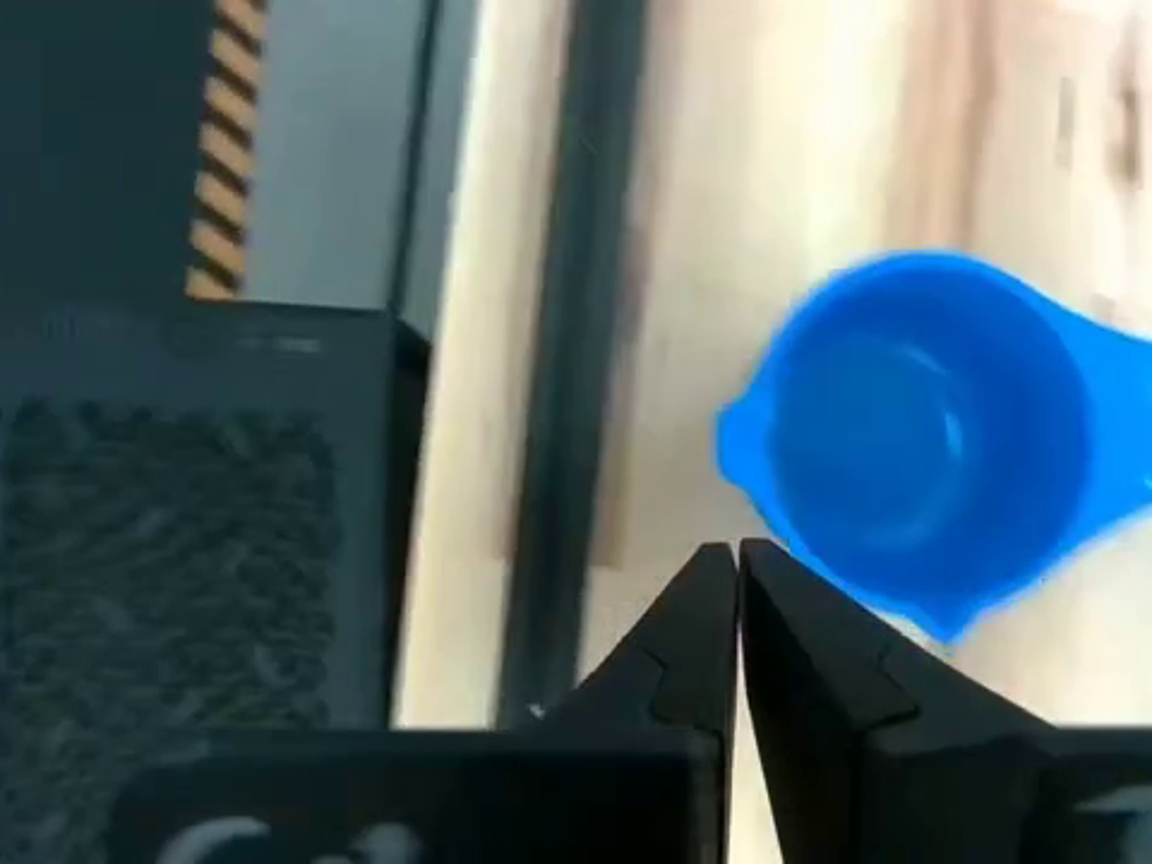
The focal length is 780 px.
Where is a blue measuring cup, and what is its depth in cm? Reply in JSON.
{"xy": [956, 428], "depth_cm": 20.5}
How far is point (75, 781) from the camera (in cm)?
44.6
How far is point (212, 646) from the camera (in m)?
0.454
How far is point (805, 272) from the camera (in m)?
0.217
